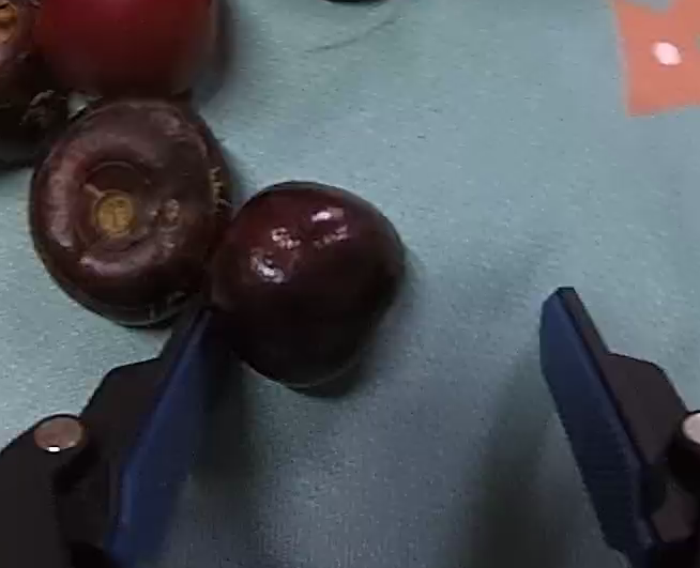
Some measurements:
<question>How far off is the capped fruit at (127,225) from whoever took this picture, in millimeters?</question>
<answer>approx. 113 mm</answer>
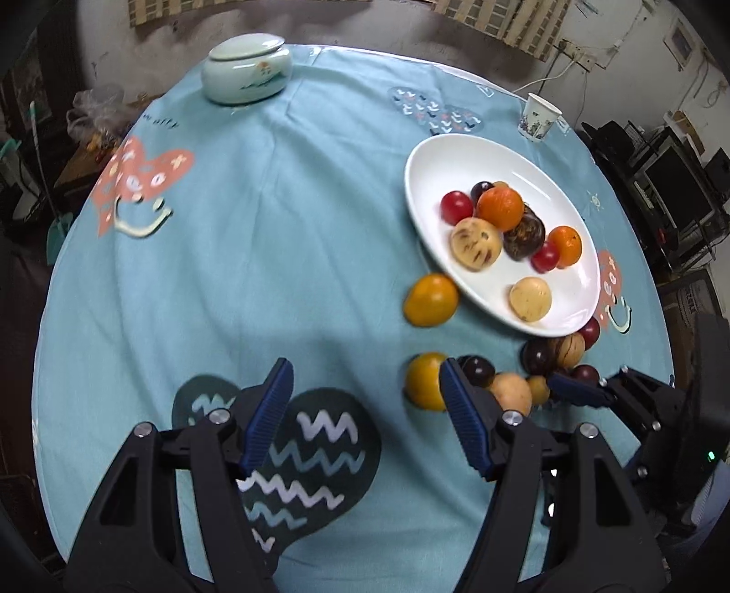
<question>How far off is the paper cup at (538,118) from whoever took this picture, in millimeters?</question>
<answer>approx. 361 mm</answer>
